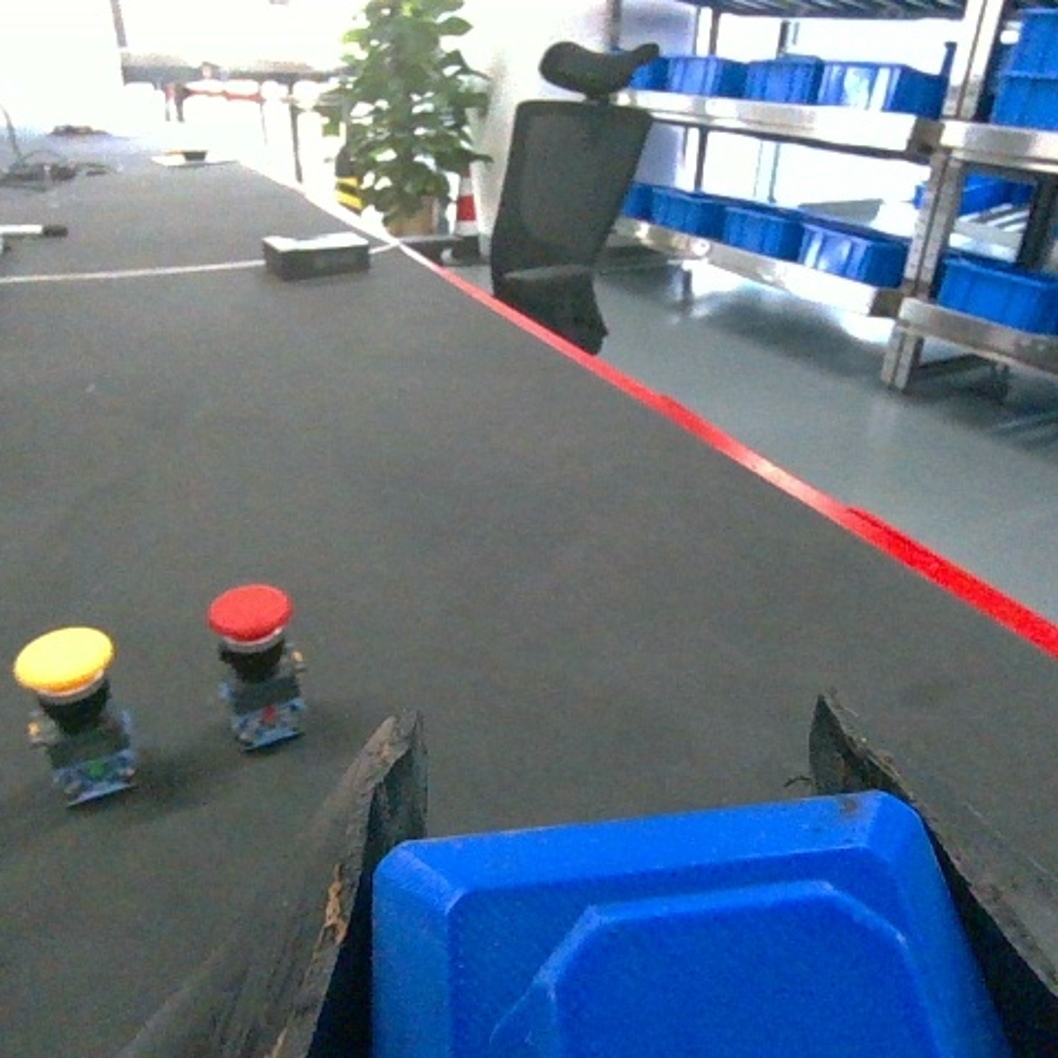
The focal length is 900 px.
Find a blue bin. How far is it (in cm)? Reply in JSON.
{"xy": [695, 937], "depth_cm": 6.1}
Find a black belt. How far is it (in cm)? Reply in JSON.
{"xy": [538, 552], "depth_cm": 63.6}
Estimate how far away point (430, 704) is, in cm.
48.3
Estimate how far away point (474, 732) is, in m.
0.465
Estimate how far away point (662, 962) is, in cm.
6.1
